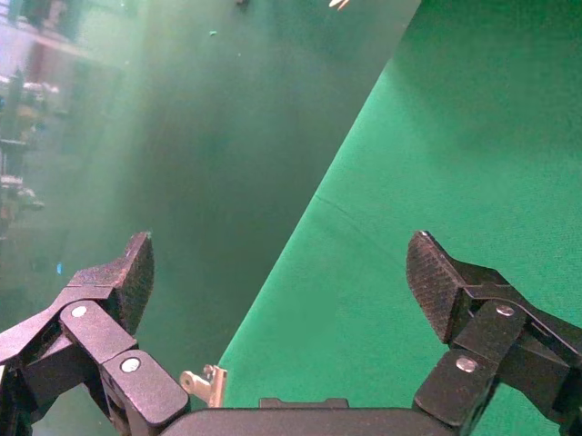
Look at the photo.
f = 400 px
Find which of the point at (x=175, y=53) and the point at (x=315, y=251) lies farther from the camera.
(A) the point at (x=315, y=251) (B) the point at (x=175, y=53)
B
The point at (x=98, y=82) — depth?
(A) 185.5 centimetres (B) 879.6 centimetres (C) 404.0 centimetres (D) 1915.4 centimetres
A
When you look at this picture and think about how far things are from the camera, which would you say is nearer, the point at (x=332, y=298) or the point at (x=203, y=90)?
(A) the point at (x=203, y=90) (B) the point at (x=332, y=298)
B
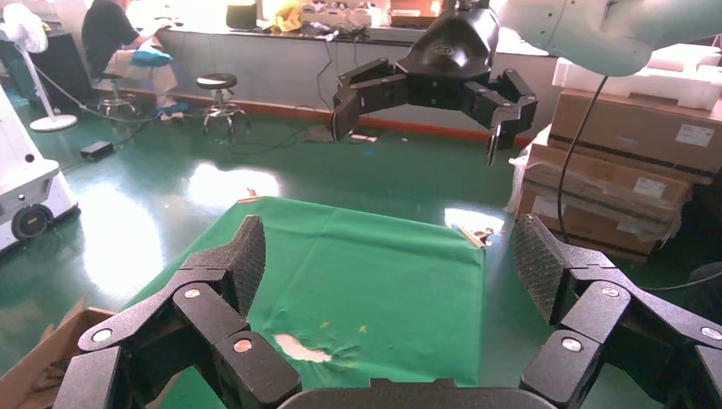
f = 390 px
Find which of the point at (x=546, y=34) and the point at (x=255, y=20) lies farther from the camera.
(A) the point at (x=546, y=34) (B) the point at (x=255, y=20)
B
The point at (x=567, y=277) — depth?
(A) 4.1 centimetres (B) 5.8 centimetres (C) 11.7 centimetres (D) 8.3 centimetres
C
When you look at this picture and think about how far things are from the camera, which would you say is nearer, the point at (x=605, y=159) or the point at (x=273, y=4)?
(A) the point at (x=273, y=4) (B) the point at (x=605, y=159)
B
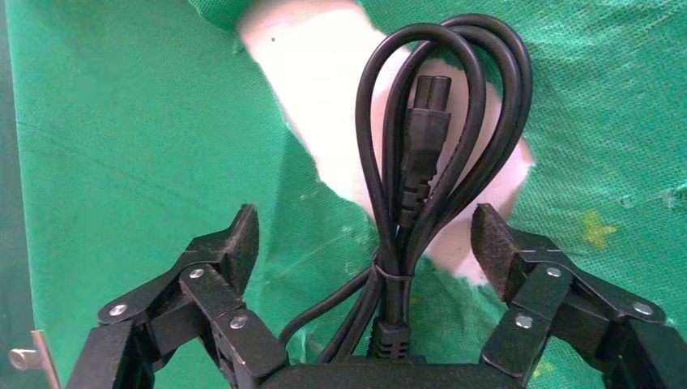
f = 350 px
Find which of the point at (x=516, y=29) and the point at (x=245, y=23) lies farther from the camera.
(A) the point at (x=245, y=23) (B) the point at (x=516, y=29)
A
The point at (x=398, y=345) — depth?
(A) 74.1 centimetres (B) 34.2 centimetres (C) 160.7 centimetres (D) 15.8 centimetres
D
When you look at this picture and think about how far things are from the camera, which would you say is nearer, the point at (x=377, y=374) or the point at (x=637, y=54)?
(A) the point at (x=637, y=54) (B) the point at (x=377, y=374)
B
